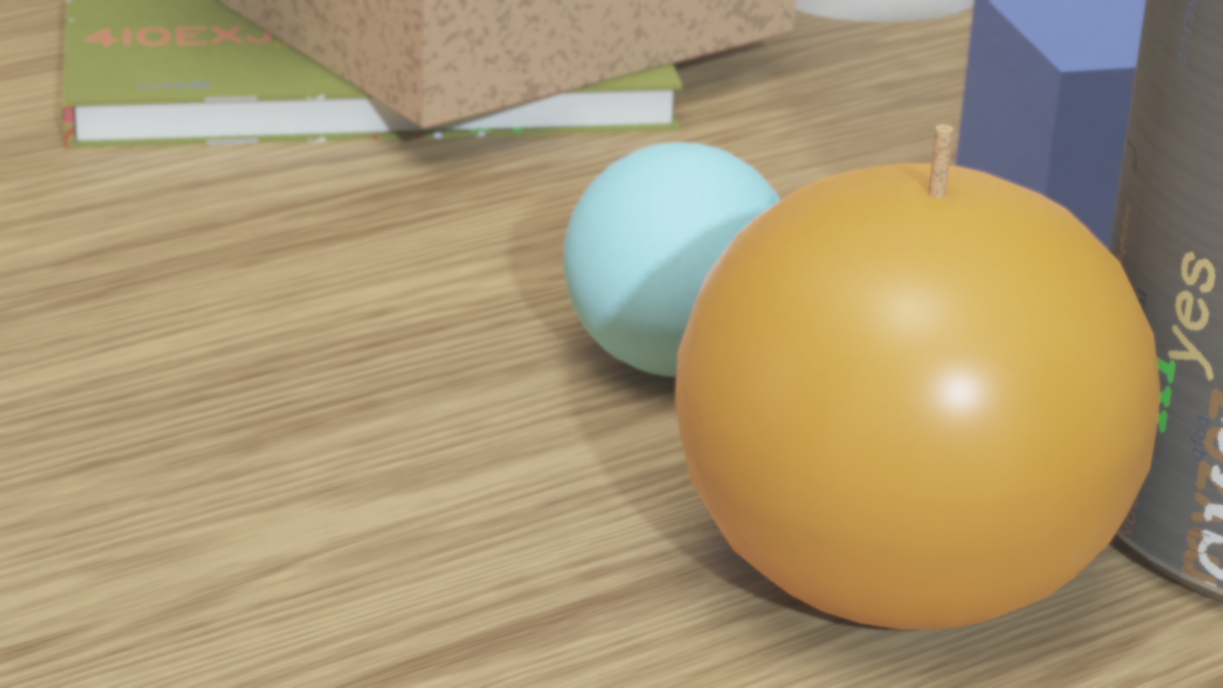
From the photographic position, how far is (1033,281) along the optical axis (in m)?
0.364

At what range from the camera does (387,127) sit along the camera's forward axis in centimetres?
54.2

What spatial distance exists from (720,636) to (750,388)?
4.4 centimetres

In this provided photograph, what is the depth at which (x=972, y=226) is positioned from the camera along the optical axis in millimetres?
369

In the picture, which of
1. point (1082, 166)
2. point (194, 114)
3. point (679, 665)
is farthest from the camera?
point (194, 114)

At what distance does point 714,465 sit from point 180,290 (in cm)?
14.2

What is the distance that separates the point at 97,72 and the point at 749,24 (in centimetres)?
13.6

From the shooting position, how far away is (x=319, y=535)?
0.411 meters

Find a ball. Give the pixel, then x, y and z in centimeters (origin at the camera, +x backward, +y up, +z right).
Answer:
(655, 245), at (-43.5, 1.6, 0.7)

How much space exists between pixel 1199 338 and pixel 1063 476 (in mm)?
39

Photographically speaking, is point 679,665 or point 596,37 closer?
point 679,665

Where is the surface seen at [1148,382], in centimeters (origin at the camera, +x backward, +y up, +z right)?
(-37.5, -0.5, 7.6)

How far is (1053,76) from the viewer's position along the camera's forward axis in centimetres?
48.0

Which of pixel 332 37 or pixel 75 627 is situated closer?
pixel 75 627

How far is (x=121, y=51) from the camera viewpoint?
550 millimetres

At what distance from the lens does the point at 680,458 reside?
17.13 inches

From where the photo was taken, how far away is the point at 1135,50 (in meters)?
0.487

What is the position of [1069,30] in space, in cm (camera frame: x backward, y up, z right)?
(-49.4, 5.8, 8.5)
